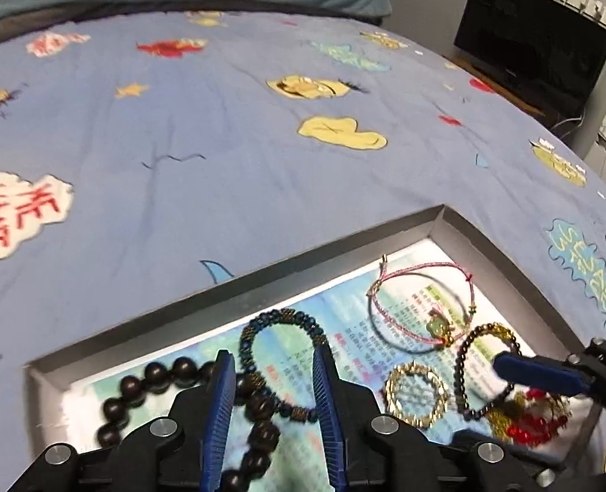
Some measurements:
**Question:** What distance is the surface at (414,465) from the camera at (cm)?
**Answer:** 6.3 cm.

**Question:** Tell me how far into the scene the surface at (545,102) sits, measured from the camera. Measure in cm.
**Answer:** 114.7 cm.

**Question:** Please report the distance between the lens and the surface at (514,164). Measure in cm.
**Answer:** 44.7 cm.

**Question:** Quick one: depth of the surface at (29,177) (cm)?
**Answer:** 24.8 cm.

